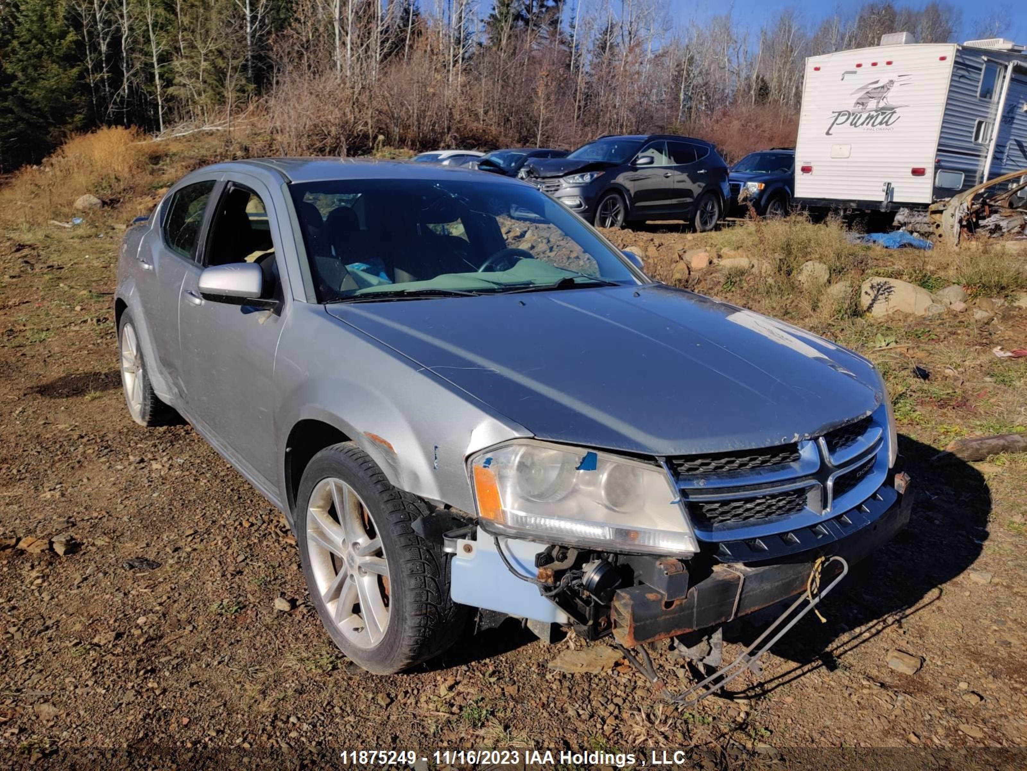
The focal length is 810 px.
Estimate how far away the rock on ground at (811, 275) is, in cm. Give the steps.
Opposite edges: (796, 275), (830, 275)
Physical size: about 33.9 cm
Size in pixels = 830 - 796 = 34 px
Depth = focal length * physical size / size in pixels = 810 * 33.9 / 34 = 807.6 cm
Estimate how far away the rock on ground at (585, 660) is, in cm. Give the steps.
Opposite edges: (548, 665), (622, 656)
Physical size: about 27.1 cm
Size in pixels = sqrt((622 - 548)^2 + (665 - 656)^2) = 75 px
Depth = focal length * physical size / size in pixels = 810 * 27.1 / 75 = 292.7 cm
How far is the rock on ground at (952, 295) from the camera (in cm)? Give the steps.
Opposite edges: (934, 299), (965, 291)
Physical size: about 31.1 cm
Size in pixels = sqrt((965 - 934)^2 + (299 - 291)^2) = 32 px
Depth = focal length * physical size / size in pixels = 810 * 31.1 / 32 = 787.2 cm
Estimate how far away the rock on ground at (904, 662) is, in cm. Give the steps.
Opposite edges: (886, 655), (921, 667)
Physical size: about 13.8 cm
Size in pixels = sqrt((921 - 886)^2 + (667 - 655)^2) = 37 px
Depth = focal length * physical size / size in pixels = 810 * 13.8 / 37 = 302.1 cm
